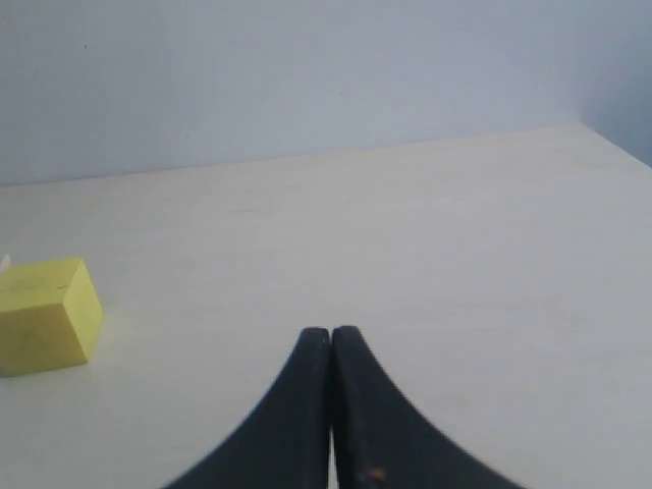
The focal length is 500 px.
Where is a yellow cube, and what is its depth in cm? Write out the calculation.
Location: (51, 308)
Edge pixels: (42, 262), (54, 368)
Size in the image = sqrt((54 - 42)**2 + (368 - 262)**2) = 107 px
Real size ~ 8.3 cm
Distance = focal length * real size / size in the image = 500 * 8.3 / 107 = 38.8 cm
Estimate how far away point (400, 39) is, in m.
0.638
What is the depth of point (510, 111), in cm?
70.6
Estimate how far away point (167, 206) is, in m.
0.594
